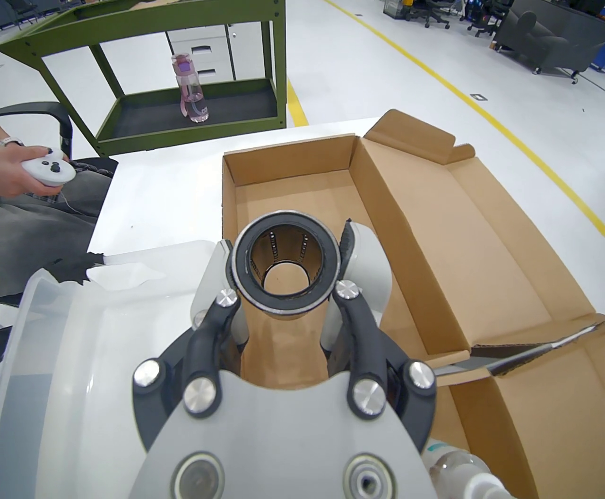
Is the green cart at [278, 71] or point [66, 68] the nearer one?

the green cart at [278, 71]

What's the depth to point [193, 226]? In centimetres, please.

approximately 36.1 centimetres

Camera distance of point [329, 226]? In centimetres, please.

approximately 34.1 centimetres

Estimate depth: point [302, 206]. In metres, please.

approximately 0.363 metres

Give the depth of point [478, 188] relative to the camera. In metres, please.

approximately 0.385 metres

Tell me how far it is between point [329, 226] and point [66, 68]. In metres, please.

approximately 3.805 metres

